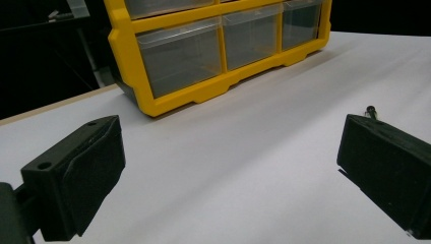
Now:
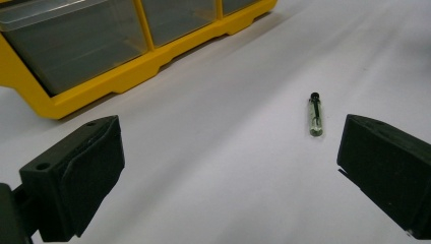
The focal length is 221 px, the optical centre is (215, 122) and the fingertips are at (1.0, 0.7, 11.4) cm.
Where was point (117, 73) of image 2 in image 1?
[198, 87]
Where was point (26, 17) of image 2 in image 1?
[154, 41]
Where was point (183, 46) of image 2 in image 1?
[249, 71]
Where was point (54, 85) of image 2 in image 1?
[156, 91]
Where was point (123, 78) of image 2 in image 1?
[202, 91]
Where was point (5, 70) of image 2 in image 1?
[134, 75]
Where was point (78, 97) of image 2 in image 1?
[171, 101]
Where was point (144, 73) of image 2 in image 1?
[218, 89]
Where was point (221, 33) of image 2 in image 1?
[279, 63]
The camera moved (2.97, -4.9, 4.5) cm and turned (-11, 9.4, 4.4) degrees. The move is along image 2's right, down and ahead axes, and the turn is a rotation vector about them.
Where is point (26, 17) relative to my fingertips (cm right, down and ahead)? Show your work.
In image 1: (154, 41)
Lens distortion: small
Without the rotation = (154, 41) rotated by (11, -9.4, -4.4) degrees = (95, -12)
Parallax in x = 95 - 26 = 69 px
Pixels from centre = 95 - 215 = -120 px
Depth = (focal length * move right - pixels from centre * move ahead) / parallax = (221 * 2.97 - (-120) * 4.5) / 69 = (656.37 - (-540)) / 69 = 1196.37 / 69 = 17.3 cm
Right of the camera = (x - centre x) * depth / focal length = (26 - 215) * 17.3 / 221 = -14.8 cm
Down from the camera = (y - centre y) * depth / focal length = (17 - 122) * 17.3 / 221 = -8.2 cm
Offset = (right, down, depth) - fingertips = (-14.8, -8.2, 17.3) - (1.0, 0.7, 11.4) = (-15.8, -8.9, 5.9) cm
Between the fingers? no
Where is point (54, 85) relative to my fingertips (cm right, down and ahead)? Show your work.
In image 1: (156, 91)
Lens distortion: small
Without the rotation = (156, 91) rotated by (11, -9.4, -4.4) degrees = (107, 49)
Parallax in x = 107 - 54 = 53 px
Pixels from centre = 107 - 215 = -108 px
Depth = (focal length * move right - pixels from centre * move ahead) / parallax = (221 * 2.97 - (-108) * 4.5) / 53 = (656.37 - (-486)) / 53 = 1142.37 / 53 = 21.6 cm
Right of the camera = (x - centre x) * depth / focal length = (54 - 215) * 21.6 / 221 = -15.7 cm
Down from the camera = (y - centre y) * depth / focal length = (85 - 122) * 21.6 / 221 = -3.6 cm
Offset = (right, down, depth) - fingertips = (-15.7, -3.6, 21.6) - (1.0, 0.7, 11.4) = (-16.7, -4.3, 10.2) cm
Between the fingers? no
